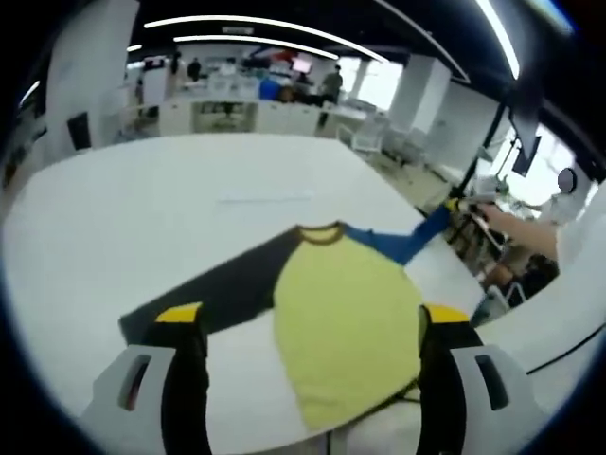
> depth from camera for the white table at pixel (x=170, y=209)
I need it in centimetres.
44.3 centimetres
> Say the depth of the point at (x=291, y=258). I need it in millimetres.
435 millimetres
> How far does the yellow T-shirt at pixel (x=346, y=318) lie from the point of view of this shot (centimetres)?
35.4 centimetres
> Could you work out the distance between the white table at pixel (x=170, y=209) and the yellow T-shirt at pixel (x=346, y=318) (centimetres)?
50.3 centimetres
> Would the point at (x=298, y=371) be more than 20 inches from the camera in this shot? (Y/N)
N
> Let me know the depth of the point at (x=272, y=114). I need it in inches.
81.8 inches
